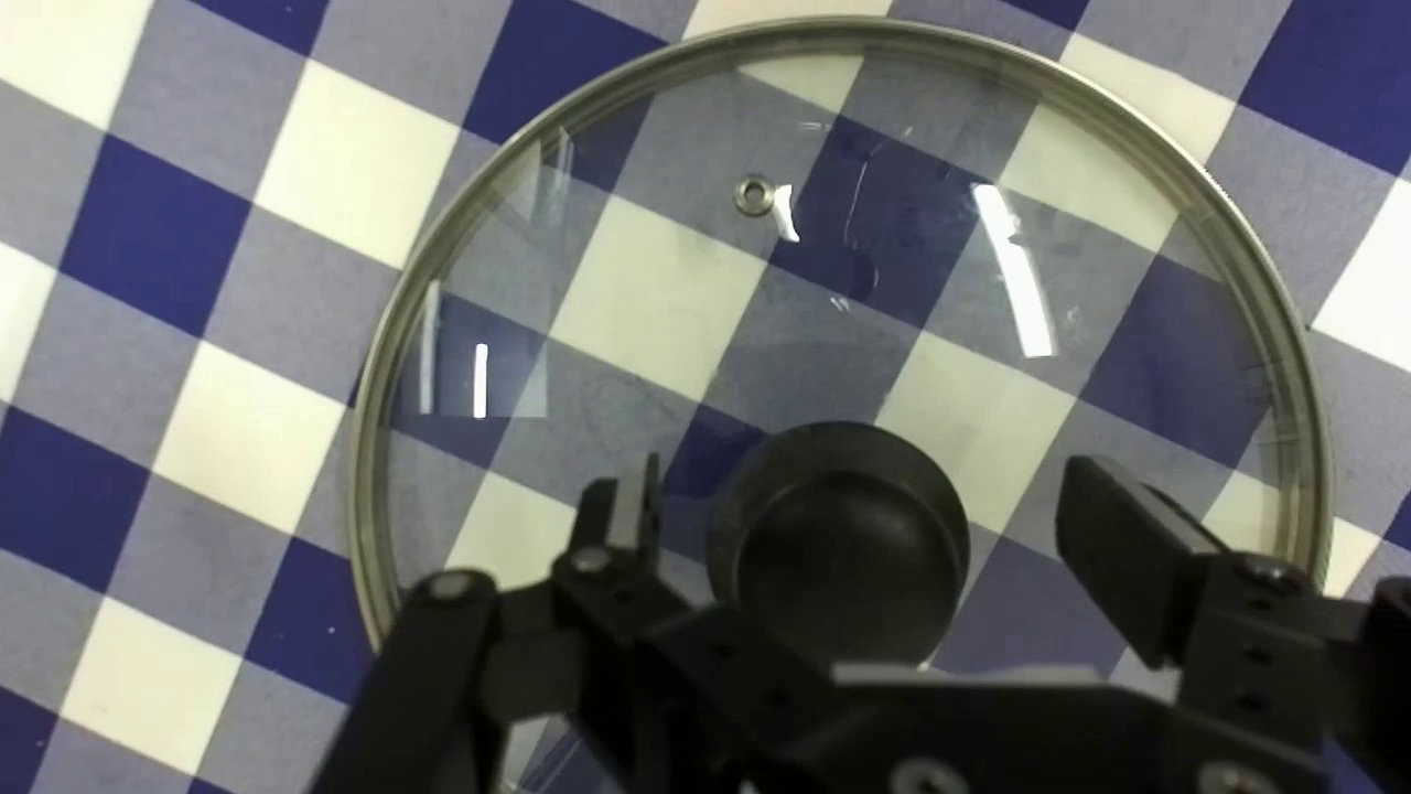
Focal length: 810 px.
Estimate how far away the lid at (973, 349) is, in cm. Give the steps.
Actual size ≈ 23.8 cm
Endpoints: (387, 314), (1309, 370)
Apparent size = √((1309 - 387)² + (370 - 314)²) = 924 px
Distance from the camera = focal length · actual size / apparent size = 810 · 23.8 / 924 = 20.9 cm
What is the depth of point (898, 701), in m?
0.093
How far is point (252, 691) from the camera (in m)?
0.234
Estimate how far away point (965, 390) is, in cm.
21.2
